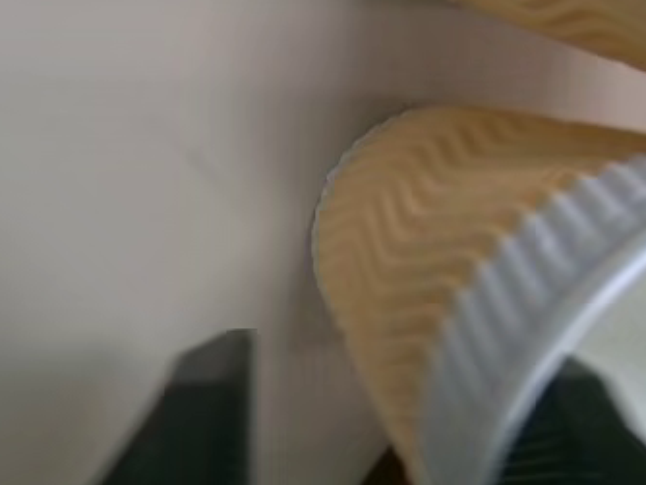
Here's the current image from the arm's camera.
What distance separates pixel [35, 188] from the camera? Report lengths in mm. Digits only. 134
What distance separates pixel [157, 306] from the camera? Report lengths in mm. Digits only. 151
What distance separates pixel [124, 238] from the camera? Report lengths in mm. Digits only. 144
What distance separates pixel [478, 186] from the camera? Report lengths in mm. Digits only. 97
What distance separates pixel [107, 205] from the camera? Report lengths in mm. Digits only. 140
